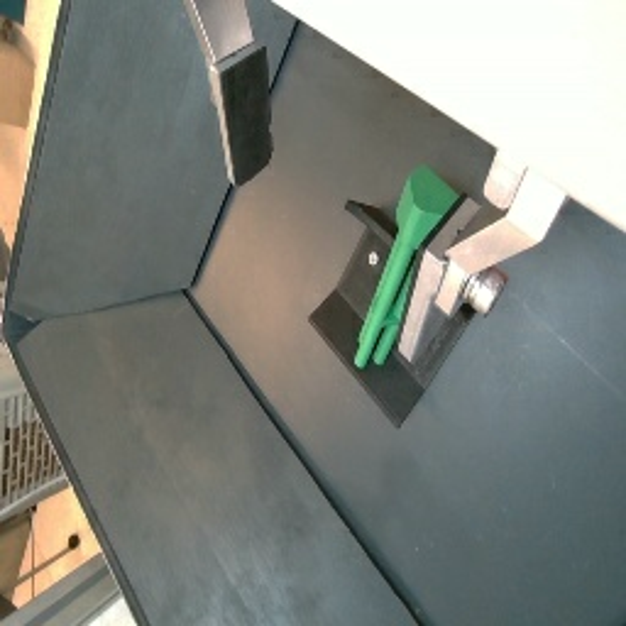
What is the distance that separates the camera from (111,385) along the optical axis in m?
0.48

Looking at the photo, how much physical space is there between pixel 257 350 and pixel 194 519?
16.0 cm

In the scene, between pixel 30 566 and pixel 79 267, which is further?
pixel 30 566

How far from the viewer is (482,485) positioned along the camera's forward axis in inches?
13.86

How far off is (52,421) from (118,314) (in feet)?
0.41

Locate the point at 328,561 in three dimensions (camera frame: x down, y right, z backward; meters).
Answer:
(0.199, 0.025, -0.406)

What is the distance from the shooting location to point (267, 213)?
1.482 ft

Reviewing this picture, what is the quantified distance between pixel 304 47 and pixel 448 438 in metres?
0.34

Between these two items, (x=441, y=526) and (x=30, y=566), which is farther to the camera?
(x=30, y=566)

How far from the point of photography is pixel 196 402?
1.541 ft

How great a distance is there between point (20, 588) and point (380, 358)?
3279 mm

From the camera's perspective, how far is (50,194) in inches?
17.71

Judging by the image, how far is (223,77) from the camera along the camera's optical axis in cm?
12.9

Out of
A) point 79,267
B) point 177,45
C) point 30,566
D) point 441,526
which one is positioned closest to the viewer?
point 441,526

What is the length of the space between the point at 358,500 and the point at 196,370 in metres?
0.23

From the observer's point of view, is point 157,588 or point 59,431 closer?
point 157,588

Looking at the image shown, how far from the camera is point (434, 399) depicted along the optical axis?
0.37m

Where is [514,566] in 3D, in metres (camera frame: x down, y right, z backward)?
(0.173, 0.190, -0.343)

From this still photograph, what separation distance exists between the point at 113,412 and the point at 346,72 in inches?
15.71

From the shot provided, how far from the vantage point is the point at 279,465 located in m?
0.44

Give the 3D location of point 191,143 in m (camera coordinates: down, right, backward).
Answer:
(-0.149, -0.133, -0.443)

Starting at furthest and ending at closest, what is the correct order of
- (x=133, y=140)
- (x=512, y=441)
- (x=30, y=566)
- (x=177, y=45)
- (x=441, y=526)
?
(x=30, y=566)
(x=133, y=140)
(x=177, y=45)
(x=441, y=526)
(x=512, y=441)

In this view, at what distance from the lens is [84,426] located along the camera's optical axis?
0.46 metres
